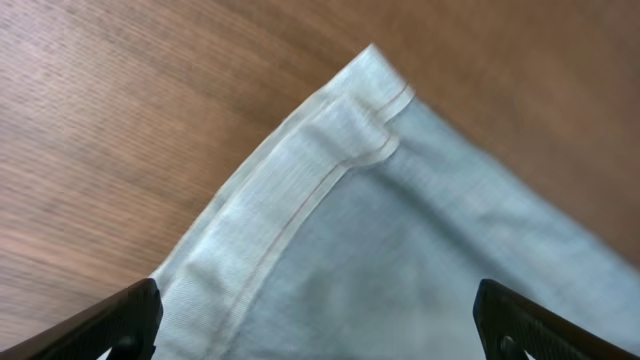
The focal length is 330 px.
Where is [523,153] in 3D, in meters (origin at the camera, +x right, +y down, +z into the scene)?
(0.140, -0.019, 0.224)

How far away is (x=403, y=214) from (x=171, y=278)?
129 mm

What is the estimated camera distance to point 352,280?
185 mm

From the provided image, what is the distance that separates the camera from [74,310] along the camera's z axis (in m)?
0.141

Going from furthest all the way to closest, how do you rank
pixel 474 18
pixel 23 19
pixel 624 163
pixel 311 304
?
pixel 624 163, pixel 474 18, pixel 311 304, pixel 23 19

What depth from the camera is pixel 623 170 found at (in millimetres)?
261

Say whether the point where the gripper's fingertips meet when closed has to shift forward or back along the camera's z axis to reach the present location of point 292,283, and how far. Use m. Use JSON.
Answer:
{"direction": "forward", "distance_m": 0.078}

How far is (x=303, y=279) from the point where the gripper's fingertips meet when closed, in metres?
0.083

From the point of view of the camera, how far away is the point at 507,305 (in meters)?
0.079

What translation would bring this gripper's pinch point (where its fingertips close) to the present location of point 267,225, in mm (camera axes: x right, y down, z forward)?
(-27, -11, 72)

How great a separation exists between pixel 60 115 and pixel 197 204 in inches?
2.64

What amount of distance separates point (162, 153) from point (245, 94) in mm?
48

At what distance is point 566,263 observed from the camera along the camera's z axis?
24.5 cm

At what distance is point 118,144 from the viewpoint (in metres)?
0.143

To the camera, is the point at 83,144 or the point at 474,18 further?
the point at 474,18

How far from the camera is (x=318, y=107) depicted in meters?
0.173

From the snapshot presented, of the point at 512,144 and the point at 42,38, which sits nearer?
the point at 42,38

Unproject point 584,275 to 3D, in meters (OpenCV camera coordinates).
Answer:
(0.207, 0.074, 0.252)

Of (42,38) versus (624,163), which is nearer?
(42,38)

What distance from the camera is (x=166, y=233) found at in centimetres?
15.2

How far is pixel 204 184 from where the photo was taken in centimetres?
15.6

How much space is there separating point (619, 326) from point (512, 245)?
147 millimetres

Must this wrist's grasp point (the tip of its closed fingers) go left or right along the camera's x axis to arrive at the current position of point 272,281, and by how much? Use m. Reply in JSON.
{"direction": "left", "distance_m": 0.025}

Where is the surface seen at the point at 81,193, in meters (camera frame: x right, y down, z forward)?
(-0.104, 0.005, 0.140)

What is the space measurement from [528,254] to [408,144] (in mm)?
128

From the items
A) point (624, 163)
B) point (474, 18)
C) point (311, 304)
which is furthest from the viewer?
point (624, 163)

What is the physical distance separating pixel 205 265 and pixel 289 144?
2.88 inches
